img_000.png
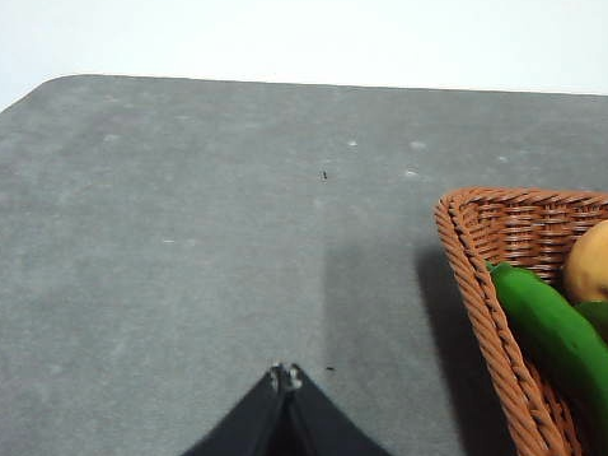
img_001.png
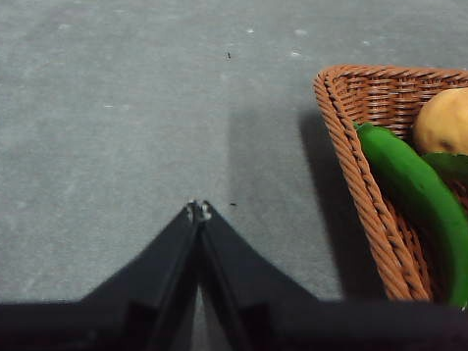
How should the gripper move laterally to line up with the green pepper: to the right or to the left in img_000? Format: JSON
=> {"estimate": "right"}
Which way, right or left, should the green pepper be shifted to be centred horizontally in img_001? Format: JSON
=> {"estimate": "left"}
